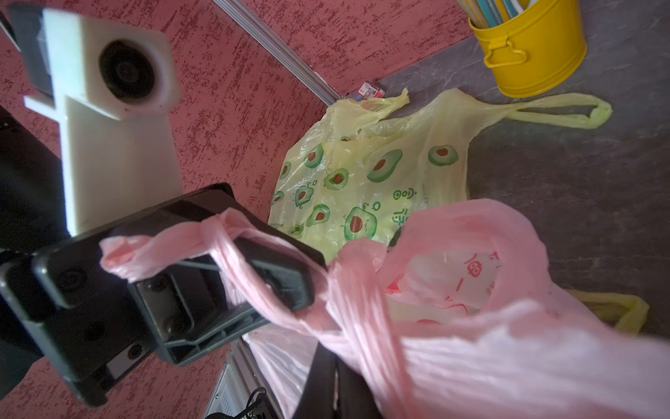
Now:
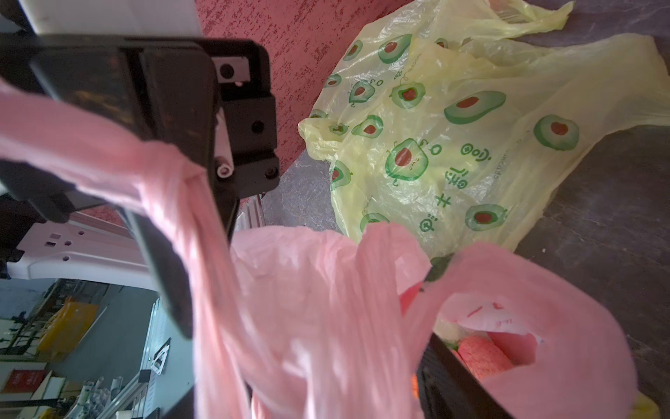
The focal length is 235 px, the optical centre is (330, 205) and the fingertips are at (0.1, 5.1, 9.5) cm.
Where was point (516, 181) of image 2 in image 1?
[440, 196]
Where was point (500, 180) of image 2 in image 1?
[430, 202]
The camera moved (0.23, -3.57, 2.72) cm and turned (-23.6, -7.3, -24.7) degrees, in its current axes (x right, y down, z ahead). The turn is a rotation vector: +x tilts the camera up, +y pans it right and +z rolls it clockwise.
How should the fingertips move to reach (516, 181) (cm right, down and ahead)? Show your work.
In image 1: (440, 196)
Lens distortion: small
Without the rotation = (440, 196) rotated by (23.6, 7.3, 24.7) degrees = (502, 154)
Parallax in y = 154 − 181 = -27 px
Pixels from centre = 154 − 205 = -51 px
Depth = (focal length × move down − pixels from centre × move ahead) ÷ parallax = (235 × (-3.57) − (-51) × 2.72) ÷ (-27) = (-838.95 − (-138.72)) ÷ (-27) = -700.23 ÷ (-27) = 25.9 cm
Right of the camera = (x − centre x) × depth ÷ focal length = (516 − 330) × 25.9 ÷ 235 = 20.5 cm
Down from the camera = (y − centre y) × depth ÷ focal length = (181 − 205) × 25.9 ÷ 235 = -2.6 cm
Offset = (right, down, depth) − fingertips = (20.5, -2.6, 25.9) − (0.1, 5.1, 9.5) = (20.4, -7.7, 16.4) cm
Would closing now pinch that exact spot? no
